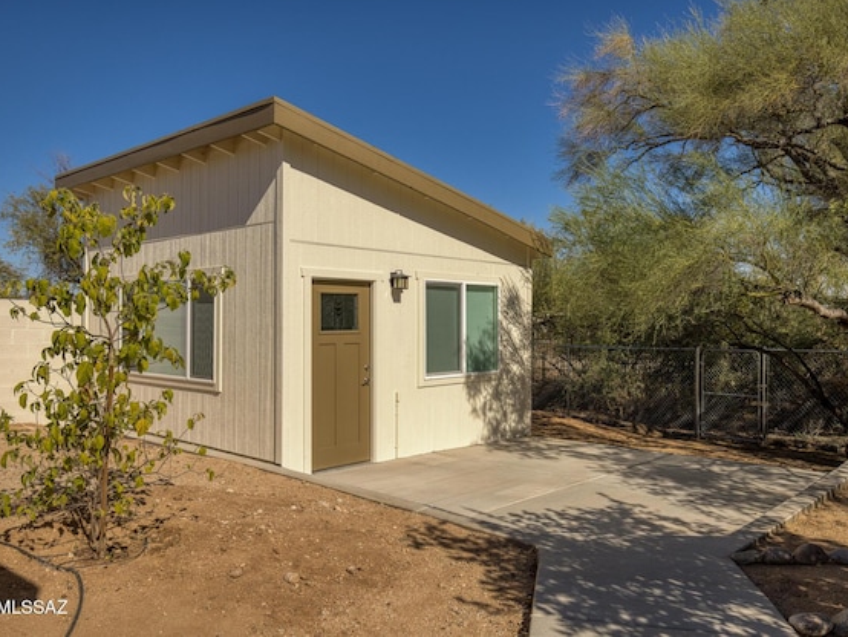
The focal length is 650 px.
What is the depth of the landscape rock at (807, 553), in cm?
434.8
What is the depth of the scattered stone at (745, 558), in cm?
431.2
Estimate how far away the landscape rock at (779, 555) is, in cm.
430.5
